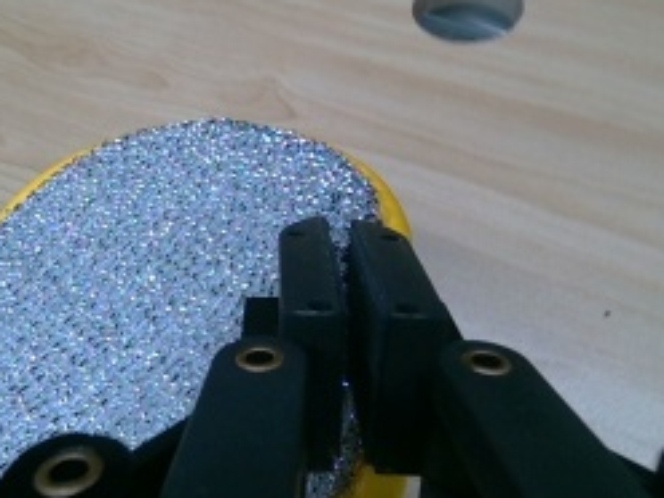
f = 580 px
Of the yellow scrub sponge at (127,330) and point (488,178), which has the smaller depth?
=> the yellow scrub sponge at (127,330)
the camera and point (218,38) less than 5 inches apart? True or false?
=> false
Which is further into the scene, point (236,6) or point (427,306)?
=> point (236,6)
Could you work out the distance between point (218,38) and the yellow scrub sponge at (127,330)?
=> about 8.0 inches
